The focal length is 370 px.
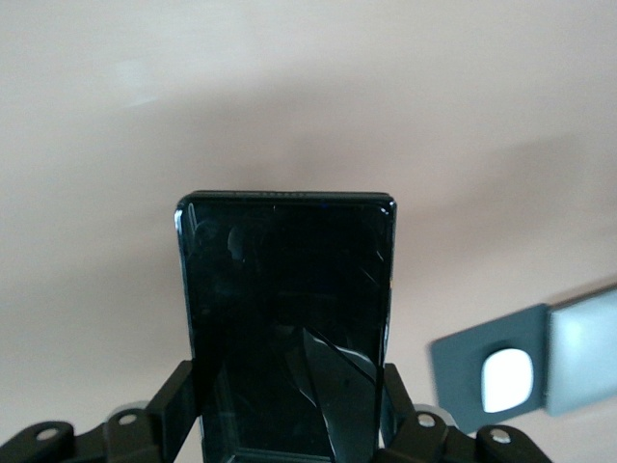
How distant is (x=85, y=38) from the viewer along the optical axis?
0.266 meters

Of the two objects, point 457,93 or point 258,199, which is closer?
point 258,199

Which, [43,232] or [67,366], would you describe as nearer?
[43,232]

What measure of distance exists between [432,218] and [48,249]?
36.2 centimetres

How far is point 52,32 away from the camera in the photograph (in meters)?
0.261

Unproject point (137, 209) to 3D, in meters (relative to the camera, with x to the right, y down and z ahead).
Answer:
(-0.152, -0.023, 0.326)

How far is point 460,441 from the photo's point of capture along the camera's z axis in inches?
4.19

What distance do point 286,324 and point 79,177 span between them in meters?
0.268

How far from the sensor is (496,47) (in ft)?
1.051

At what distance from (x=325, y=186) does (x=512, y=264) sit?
24.8cm

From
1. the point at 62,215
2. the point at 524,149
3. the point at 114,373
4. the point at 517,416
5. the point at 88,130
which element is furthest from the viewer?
the point at 517,416

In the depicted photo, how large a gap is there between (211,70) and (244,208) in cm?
21.7

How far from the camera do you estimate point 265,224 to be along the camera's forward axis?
11.8 centimetres

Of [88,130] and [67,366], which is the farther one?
[67,366]

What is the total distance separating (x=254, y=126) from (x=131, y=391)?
318mm

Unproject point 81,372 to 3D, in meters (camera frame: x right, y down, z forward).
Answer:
(-0.241, 0.144, 0.388)

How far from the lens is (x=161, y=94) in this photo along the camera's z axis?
290 mm

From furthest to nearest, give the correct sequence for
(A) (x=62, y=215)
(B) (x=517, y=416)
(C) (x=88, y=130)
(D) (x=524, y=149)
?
(B) (x=517, y=416) → (D) (x=524, y=149) → (A) (x=62, y=215) → (C) (x=88, y=130)

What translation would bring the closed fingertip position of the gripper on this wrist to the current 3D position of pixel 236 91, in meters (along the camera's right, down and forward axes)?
(-0.050, -0.178, 0.135)

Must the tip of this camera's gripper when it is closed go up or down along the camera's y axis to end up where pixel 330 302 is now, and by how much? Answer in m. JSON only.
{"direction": "up", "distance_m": 0.040}

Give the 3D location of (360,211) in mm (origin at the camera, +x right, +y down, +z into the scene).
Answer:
(15, -7, 114)

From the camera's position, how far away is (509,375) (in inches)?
19.39

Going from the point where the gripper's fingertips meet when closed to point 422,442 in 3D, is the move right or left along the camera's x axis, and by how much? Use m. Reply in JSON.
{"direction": "right", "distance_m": 0.040}

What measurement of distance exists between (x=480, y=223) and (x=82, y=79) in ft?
1.264

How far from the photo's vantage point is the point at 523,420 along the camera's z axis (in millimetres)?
566

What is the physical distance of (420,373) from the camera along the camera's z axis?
48.0 cm

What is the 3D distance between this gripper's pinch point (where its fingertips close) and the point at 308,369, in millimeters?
38
